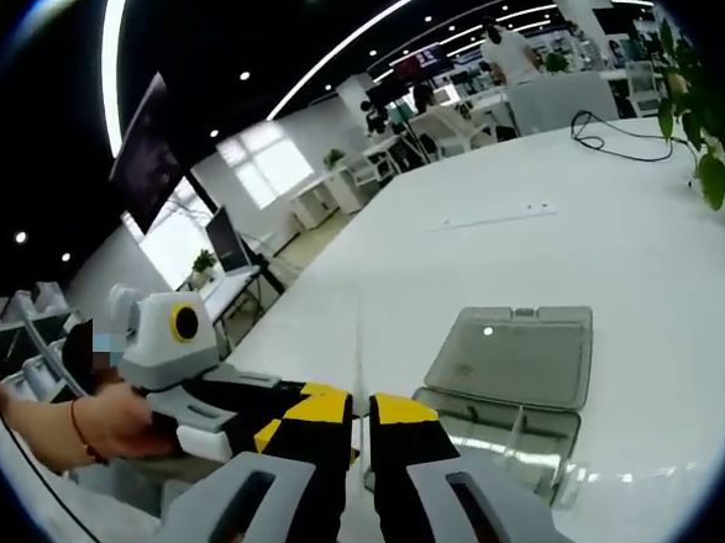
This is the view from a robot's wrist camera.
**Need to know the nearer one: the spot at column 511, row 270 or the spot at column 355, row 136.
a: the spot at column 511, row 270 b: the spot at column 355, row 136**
a

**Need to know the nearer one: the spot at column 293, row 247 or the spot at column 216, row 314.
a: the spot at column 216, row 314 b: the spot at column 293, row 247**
a

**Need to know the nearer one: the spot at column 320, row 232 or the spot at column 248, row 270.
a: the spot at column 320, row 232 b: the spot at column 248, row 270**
b

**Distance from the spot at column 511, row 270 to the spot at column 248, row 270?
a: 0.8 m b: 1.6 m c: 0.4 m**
a

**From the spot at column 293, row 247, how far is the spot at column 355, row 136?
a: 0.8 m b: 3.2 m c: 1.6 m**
b

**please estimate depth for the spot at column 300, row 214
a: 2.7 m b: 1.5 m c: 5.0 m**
c

